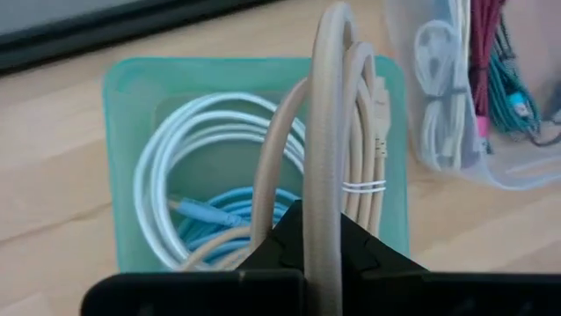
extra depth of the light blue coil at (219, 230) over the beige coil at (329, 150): 158 mm
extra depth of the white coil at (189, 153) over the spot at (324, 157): 166 mm
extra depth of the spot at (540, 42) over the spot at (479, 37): 36 mm
